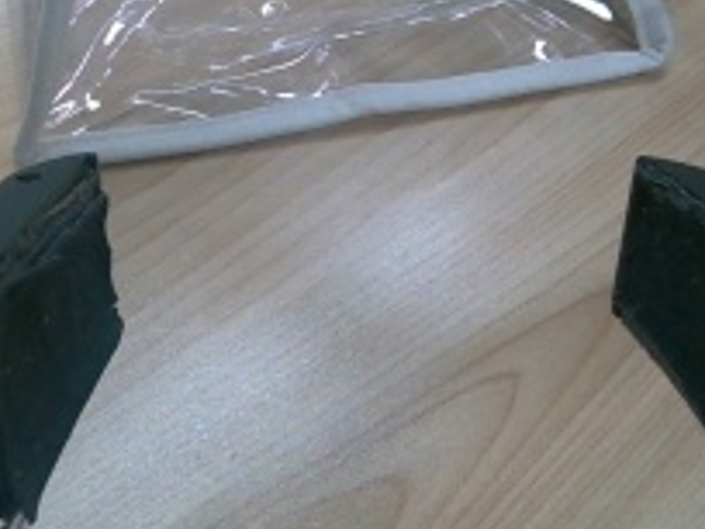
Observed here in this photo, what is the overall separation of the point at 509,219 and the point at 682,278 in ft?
0.383

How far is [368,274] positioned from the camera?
19.8 cm

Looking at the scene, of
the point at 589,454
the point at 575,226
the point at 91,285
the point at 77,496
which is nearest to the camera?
the point at 91,285

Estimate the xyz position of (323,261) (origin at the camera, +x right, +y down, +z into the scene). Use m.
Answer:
(-0.008, -0.001, 0.198)

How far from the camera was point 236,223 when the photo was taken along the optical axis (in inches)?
7.87

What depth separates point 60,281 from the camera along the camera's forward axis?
3.44 inches

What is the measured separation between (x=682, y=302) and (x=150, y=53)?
6.99 inches

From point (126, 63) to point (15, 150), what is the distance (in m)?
0.044

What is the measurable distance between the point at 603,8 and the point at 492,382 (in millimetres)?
145

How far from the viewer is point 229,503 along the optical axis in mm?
166

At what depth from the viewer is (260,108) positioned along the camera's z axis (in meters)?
0.218

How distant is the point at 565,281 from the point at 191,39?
0.435 ft

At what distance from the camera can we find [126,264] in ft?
0.624

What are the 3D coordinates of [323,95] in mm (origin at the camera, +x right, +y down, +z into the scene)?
(-9, -50, 218)

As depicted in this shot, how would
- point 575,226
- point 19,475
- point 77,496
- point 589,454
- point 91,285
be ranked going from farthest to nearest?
point 575,226 → point 589,454 → point 77,496 → point 91,285 → point 19,475

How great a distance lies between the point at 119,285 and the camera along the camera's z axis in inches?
7.36

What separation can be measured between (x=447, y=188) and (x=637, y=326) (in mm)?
109

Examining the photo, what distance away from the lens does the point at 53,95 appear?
21.1cm

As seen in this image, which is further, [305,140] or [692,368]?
[305,140]

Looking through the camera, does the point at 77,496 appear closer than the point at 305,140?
Yes

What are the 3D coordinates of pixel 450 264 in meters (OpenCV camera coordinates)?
(0.026, 0.000, 0.203)

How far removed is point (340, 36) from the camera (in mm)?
238

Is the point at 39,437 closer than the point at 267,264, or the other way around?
the point at 39,437
